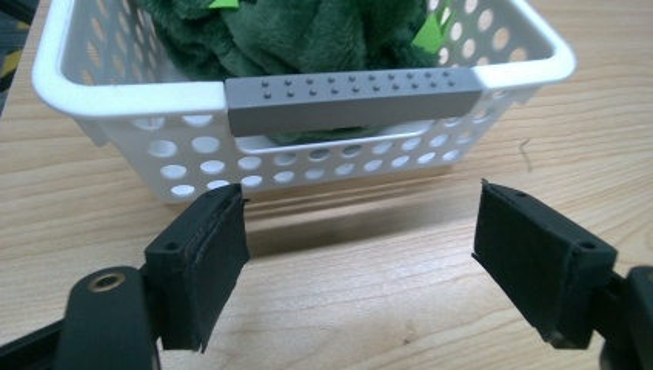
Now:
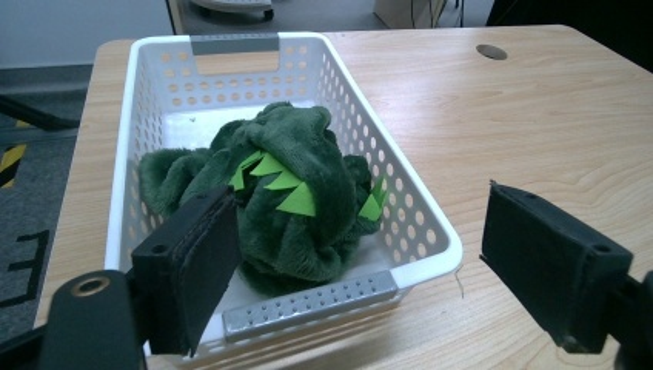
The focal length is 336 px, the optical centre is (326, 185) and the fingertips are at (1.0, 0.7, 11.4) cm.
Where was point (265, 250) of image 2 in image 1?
[290, 37]
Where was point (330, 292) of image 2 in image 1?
[387, 78]
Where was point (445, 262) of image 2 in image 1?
[552, 70]
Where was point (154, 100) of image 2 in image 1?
out of view
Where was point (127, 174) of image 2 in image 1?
out of view
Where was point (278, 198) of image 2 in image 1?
out of view
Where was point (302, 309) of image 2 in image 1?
[346, 91]
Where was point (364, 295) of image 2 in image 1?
[437, 89]
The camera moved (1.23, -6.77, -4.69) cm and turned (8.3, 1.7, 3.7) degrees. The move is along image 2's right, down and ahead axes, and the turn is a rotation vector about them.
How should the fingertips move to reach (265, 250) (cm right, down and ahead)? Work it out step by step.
Same point in image 1: (290, 37)
Lens distortion: small
Corrected for the turn = (290, 37) rotated by (-8.3, -1.7, -3.7) degrees = (274, 94)
Parallax in y = 94 - 250 = -156 px
Pixels from centre = 94 - 185 = -91 px
Depth = (focal length × move down - pixels from centre × move ahead) / parallax = (336 × (-6.77) - (-91) × (-4.69)) / (-156) = (-2274.72 - 426.79) / (-156) = -2701.51 / (-156) = 17.3 cm
Right of the camera = (x - centre x) × depth / focal length = (265 - 326) × 17.3 / 336 = -3.1 cm
Down from the camera = (y - centre y) × depth / focal length = (250 - 185) × 17.3 / 336 = 3.3 cm
From the fingertips = (right, down, depth) - fingertips = (-3.1, 3.3, 17.3) - (1.0, 0.7, 11.4) = (-4.1, 2.6, 5.9) cm
Between the fingers? no
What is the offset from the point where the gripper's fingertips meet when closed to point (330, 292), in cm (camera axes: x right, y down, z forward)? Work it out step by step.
Same point in image 1: (387, 78)
Lens distortion: small
Corrected for the turn = (387, 78) rotated by (-8.3, -1.7, -3.7) degrees = (370, 127)
Parallax in y = 127 - 292 = -165 px
Pixels from centre = 127 - 185 = -58 px
Depth = (focal length × move down - pixels from centre × move ahead) / parallax = (336 × (-6.77) - (-58) × (-4.69)) / (-165) = (-2274.72 - 272.02) / (-165) = -2546.74 / (-165) = 15.4 cm
Right of the camera = (x - centre x) × depth / focal length = (330 - 326) × 15.4 / 336 = 0.2 cm
Down from the camera = (y - centre y) × depth / focal length = (292 - 185) × 15.4 / 336 = 4.9 cm
From the fingertips = (right, down, depth) - fingertips = (0.2, 4.9, 15.4) - (1.0, 0.7, 11.4) = (-0.8, 4.2, 4.0) cm
Between the fingers? no
